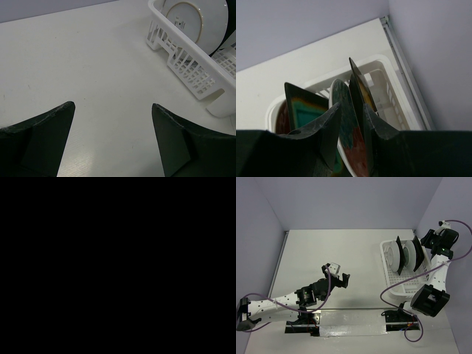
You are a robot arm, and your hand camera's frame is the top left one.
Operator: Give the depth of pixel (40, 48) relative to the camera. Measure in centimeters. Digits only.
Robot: 47.6
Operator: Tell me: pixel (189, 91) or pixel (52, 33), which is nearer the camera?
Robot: pixel (189, 91)
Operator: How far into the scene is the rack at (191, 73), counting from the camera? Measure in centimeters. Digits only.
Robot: 39.6
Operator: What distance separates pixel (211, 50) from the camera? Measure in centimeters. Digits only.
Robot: 38.1
